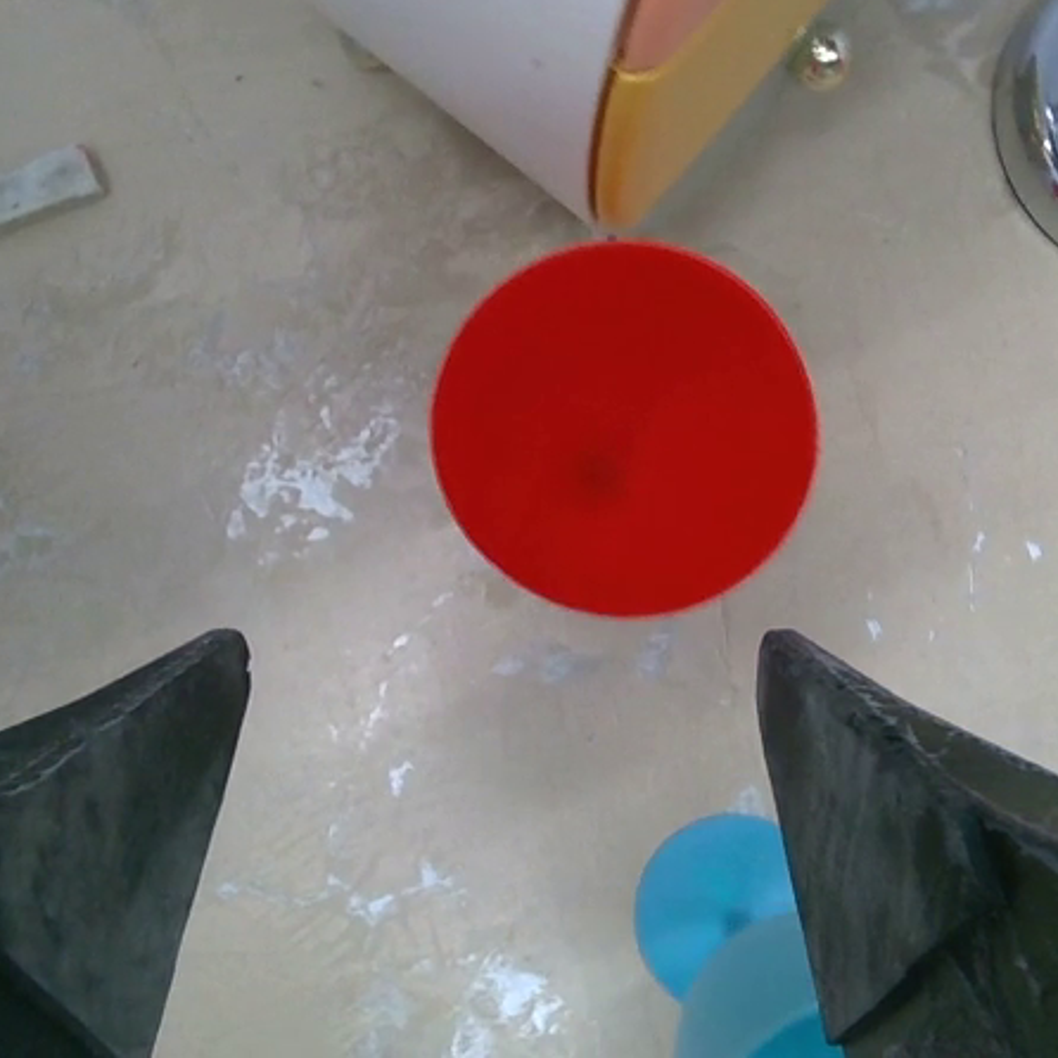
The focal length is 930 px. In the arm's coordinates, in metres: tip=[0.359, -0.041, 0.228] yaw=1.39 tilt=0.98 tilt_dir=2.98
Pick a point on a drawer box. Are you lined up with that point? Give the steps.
Drawer box: at (496, 41)
Going straight down, the gripper lands at: (535, 639)
Offset right in the image ≈ -0.006 m
Offset up in the image ≈ 0.138 m
Image right, in the arm's axes = (cos(yaw), sin(yaw)) = (cos(1.39), sin(1.39)) = (0.180, 0.984)
Image up, in the arm's axes = (-sin(yaw), cos(yaw)) = (-0.984, 0.180)
Move = offset right × image right + offset up × image up = -0.006 × (0.180, 0.984) + 0.138 × (-0.984, 0.180) = (-0.137, 0.019) m
New position = tip + move = (0.359, -0.041) + (-0.137, 0.019) = (0.222, -0.022) m
Distance to move = √((-0.137)² + 0.019²) = 0.138 m
Lined up (within 0.02 m)? 0.138 ≥ 0.02, so no
